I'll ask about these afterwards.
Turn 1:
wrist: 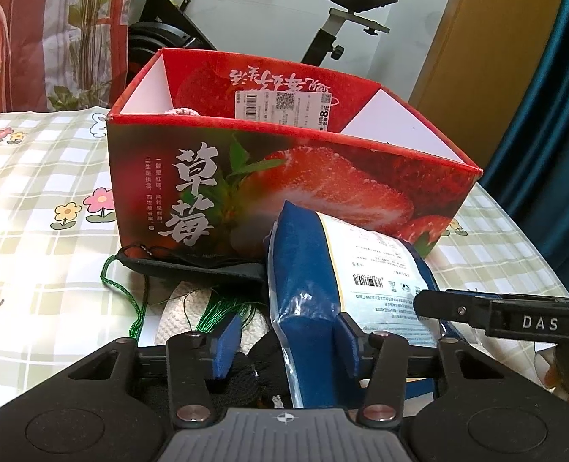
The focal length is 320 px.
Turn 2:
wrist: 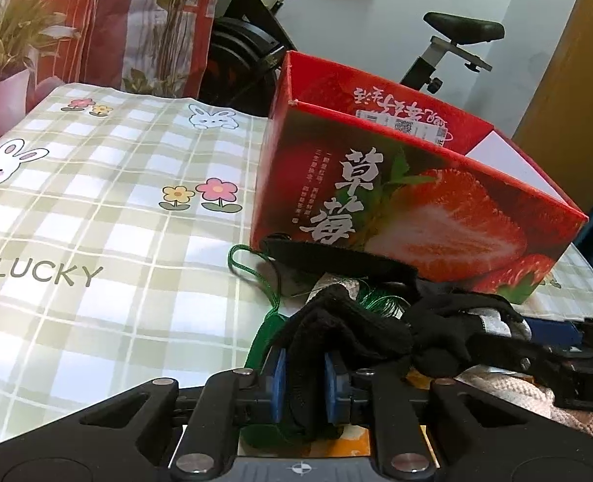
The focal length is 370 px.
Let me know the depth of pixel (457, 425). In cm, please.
~6.7 cm

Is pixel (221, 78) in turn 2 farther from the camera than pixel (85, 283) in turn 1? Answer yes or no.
Yes

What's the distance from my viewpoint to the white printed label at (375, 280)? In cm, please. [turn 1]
~19.9 cm

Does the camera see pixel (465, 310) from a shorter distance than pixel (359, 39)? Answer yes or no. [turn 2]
Yes

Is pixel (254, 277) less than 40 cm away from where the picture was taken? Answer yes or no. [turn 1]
Yes

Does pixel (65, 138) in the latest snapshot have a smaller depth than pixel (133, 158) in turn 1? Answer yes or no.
No

